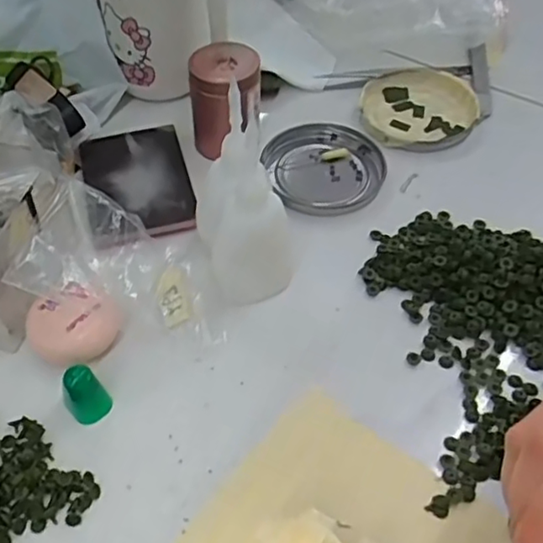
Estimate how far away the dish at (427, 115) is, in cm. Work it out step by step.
Endpoints: (360, 109), (480, 109)
True span ≈ 8.5 cm
Span in pixels = 480 − 360 = 120 px
Focal length ≈ 620 px
Depth = focal length × true span ÷ span in pixels = 620 × 8.5 ÷ 120 = 43.9 cm
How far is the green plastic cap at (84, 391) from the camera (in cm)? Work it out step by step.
Endpoints: (65, 371), (101, 419)
True span ≈ 3.0 cm
Span in pixels = √((101 − 65)² + (419 − 371)²) = 60 px
Depth = focal length × true span ÷ span in pixels = 620 × 3.0 ÷ 60 = 31.0 cm
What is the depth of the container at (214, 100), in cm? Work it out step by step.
Endpoints: (210, 43), (218, 157)
True span ≈ 7.6 cm
Span in pixels = √((218 − 210)² + (157 − 43)²) = 114 px
Depth = focal length × true span ÷ span in pixels = 620 × 7.6 ÷ 114 = 41.3 cm
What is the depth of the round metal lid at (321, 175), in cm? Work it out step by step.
Endpoints: (262, 162), (386, 162)
True span ≈ 8.2 cm
Span in pixels = 386 − 262 = 124 px
Depth = focal length × true span ÷ span in pixels = 620 × 8.2 ÷ 124 = 41.0 cm
